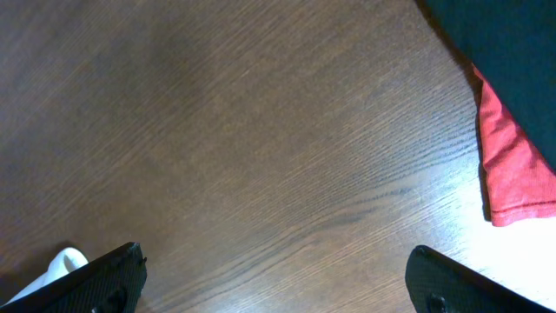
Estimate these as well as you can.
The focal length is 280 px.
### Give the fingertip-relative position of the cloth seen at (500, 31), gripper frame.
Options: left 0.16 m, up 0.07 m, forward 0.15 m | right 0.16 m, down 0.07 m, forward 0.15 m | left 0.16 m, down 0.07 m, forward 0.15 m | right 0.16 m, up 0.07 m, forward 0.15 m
right 0.16 m, up 0.07 m, forward 0.15 m

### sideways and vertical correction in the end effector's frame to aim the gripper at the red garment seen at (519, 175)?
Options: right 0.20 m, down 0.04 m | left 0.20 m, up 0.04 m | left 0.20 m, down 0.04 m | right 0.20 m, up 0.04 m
right 0.20 m, down 0.04 m

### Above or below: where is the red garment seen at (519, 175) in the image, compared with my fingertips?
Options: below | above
above

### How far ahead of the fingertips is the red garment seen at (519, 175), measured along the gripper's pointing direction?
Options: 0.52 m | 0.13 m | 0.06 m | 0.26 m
0.13 m

